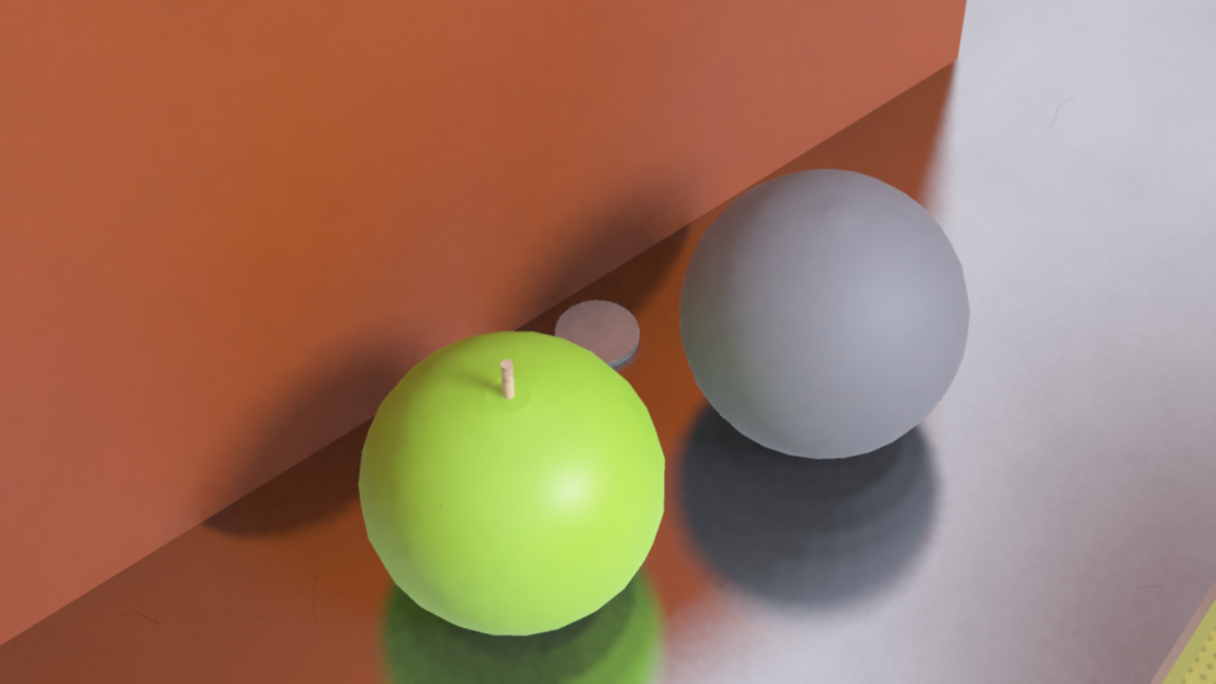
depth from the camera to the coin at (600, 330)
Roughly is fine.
0.59 meters

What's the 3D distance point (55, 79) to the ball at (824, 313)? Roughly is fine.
0.17 meters

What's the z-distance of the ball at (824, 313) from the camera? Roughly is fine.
0.52 meters

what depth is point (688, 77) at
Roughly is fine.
0.57 meters

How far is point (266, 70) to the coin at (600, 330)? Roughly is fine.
0.14 meters

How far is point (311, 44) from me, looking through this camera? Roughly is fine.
0.48 meters

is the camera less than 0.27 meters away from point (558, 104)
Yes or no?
No

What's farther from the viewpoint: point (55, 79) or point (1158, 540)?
Point (1158, 540)

